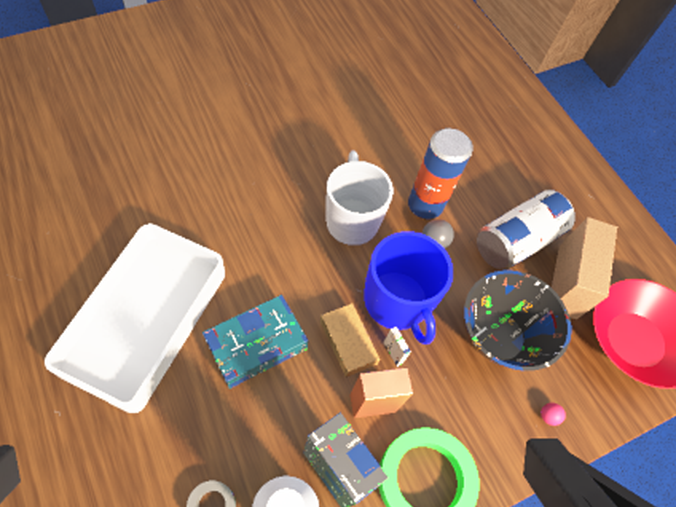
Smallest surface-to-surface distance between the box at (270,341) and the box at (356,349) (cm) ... 3.0
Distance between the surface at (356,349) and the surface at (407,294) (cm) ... 11.6
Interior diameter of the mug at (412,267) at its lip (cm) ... 8.7
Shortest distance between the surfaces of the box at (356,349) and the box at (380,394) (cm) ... 2.2
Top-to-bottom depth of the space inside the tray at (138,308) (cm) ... 2.9
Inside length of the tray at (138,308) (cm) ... 20.9
